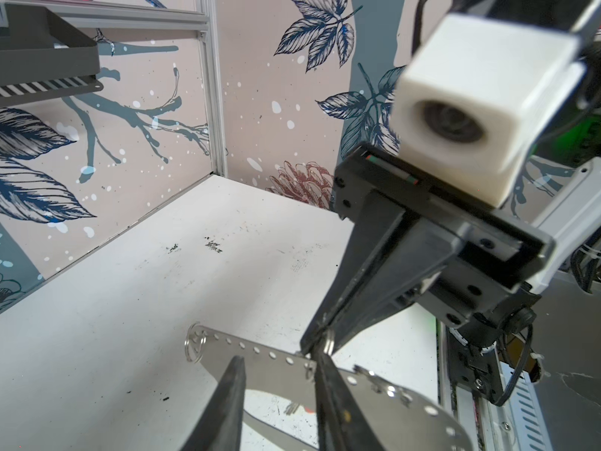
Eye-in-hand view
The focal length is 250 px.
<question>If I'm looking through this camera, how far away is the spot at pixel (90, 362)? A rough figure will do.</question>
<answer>approximately 0.37 m</answer>
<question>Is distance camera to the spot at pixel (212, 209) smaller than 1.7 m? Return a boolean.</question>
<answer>true</answer>
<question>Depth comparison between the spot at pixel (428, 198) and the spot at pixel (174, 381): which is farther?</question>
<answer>the spot at pixel (174, 381)</answer>
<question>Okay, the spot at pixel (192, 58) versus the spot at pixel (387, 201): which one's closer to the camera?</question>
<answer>the spot at pixel (387, 201)</answer>
